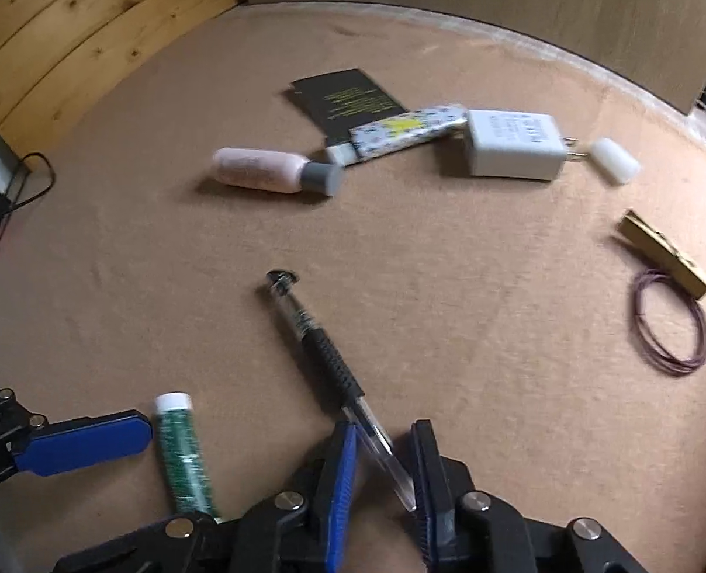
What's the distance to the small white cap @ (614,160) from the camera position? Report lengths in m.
0.157 meters
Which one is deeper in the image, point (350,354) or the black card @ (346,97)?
the black card @ (346,97)
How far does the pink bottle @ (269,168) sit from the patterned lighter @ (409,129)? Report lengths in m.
0.075 meters
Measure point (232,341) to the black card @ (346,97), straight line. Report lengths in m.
0.165 meters
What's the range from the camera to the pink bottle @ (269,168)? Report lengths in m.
0.168 meters
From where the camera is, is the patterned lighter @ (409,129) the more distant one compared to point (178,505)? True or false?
true
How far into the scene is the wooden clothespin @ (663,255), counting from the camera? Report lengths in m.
0.126 meters
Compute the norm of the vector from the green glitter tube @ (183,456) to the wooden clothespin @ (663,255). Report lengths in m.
0.230 meters
